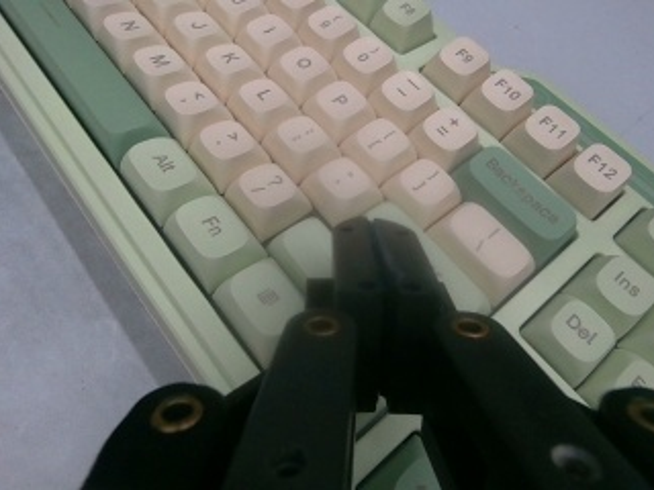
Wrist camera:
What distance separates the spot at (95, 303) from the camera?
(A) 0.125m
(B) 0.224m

A

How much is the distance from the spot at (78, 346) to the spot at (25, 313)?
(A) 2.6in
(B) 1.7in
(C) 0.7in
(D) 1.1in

C

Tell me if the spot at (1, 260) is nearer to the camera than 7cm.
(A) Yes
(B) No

B

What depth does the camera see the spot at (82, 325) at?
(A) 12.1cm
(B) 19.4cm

A

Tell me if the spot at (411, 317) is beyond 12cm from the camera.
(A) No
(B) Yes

A

